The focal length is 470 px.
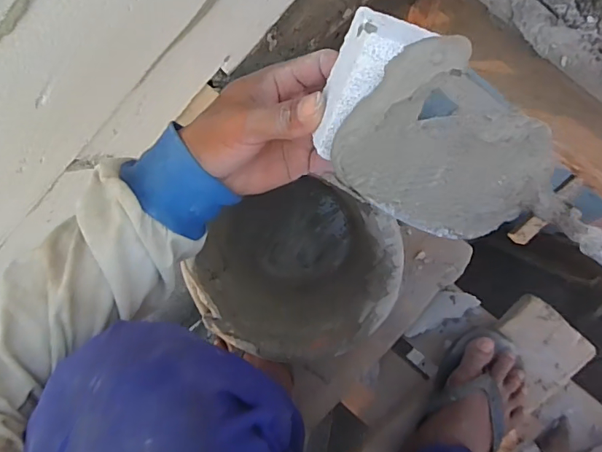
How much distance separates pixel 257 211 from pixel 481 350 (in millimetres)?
355

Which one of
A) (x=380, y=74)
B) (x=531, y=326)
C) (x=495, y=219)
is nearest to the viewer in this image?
(x=380, y=74)

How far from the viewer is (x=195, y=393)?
257 mm

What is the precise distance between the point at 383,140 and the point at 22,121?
0.379 metres

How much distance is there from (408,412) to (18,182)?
0.579 metres

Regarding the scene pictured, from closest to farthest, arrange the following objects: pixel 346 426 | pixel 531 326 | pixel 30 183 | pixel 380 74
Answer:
pixel 380 74
pixel 30 183
pixel 531 326
pixel 346 426

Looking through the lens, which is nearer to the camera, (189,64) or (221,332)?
(221,332)

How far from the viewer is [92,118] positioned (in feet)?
1.777

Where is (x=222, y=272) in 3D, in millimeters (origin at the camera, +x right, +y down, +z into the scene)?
(-99, 58, 589)

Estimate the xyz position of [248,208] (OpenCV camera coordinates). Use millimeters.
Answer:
(-77, -26, 682)

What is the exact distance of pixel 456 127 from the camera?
0.876 ft

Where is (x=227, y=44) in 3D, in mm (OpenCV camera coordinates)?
(-104, -258, 662)

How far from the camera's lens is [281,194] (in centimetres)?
68.3

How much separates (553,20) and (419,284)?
0.440 meters

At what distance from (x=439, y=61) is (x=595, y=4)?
61.3cm

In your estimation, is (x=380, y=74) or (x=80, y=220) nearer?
(x=380, y=74)

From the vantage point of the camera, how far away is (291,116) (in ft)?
0.938

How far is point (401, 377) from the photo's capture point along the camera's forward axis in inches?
27.39

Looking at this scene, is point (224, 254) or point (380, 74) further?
point (224, 254)

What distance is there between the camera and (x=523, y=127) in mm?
276

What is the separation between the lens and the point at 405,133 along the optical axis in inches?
10.28

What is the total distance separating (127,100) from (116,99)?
0.023m

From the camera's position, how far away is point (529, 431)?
65.8 centimetres
